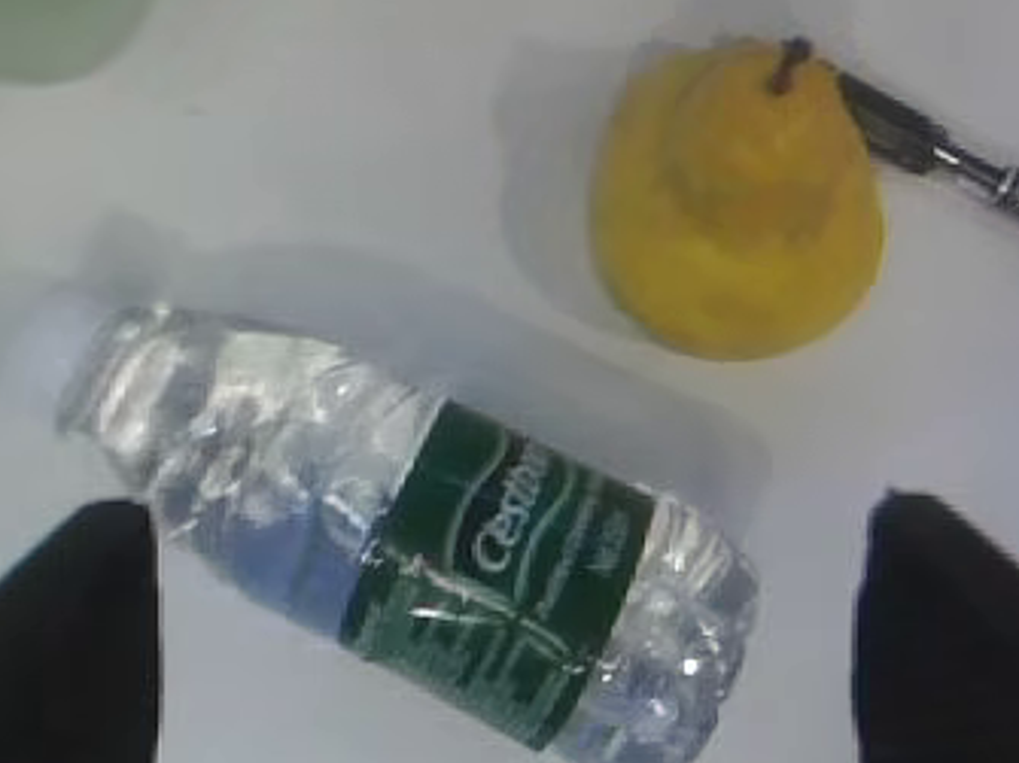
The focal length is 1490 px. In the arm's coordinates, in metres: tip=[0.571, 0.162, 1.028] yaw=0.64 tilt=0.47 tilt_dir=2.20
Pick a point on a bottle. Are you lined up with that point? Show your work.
Bottle: pixel (558, 597)
Spot straight below the gripper: (489, 450)
Offset right in the image ~ 0.014 m
Offset up in the image ~ -0.029 m
Image right, in the arm's axes = (cos(yaw), sin(yaw)) = (cos(0.64), sin(0.64)) = (0.802, 0.597)
Image up, in the arm's axes = (-sin(yaw), cos(yaw)) = (-0.597, 0.802)
Move = offset right * image right + offset up * image up = 0.014 * (0.802, 0.597) + (-0.029) * (-0.597, 0.802) = (0.029, -0.015) m
Target = tip + move = (0.571, 0.162) + (0.029, -0.015) = (0.600, 0.147) m
Distance to move = sqrt(0.029**2 + (-0.015)**2) = 0.033 m
Lined up (within 0.02 m)? 0.033 >= 0.02, so no
